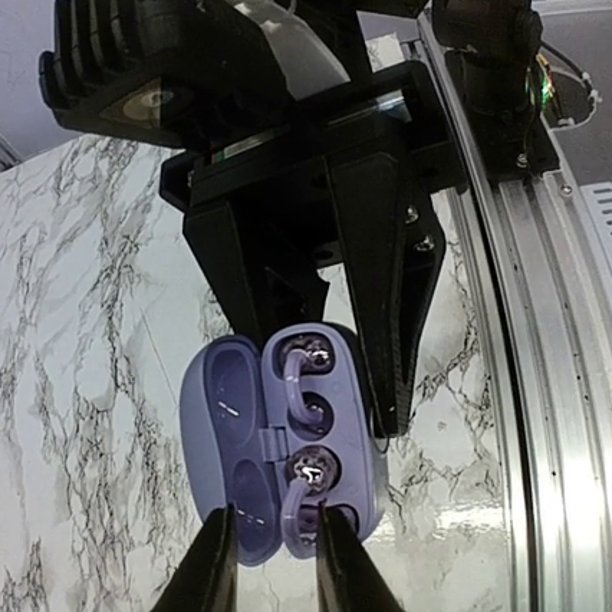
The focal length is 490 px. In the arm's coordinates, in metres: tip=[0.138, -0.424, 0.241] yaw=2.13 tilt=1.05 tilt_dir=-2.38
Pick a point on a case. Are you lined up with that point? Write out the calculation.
Case: pixel (234, 456)
Going straight down, the gripper lands at: (303, 533)
Offset right in the picture ≈ -0.016 m
Offset up in the picture ≈ 0.020 m
Picture right, in the arm's axes = (cos(yaw), sin(yaw)) = (cos(2.13), sin(2.13)) = (-0.531, 0.848)
Picture up, in the arm's axes = (-sin(yaw), cos(yaw)) = (-0.848, -0.531)
Move = offset right × picture right + offset up × picture up = -0.016 × (-0.531, 0.848) + 0.020 × (-0.848, -0.531) = (-0.008, -0.024) m
Goal = tip + move = (0.138, -0.424) + (-0.008, -0.024) = (0.130, -0.448) m
Length of the move = √((-0.008)² + (-0.024)²) = 0.025 m
Lined up (within 0.02 m)? 0.025 ≥ 0.02, so no
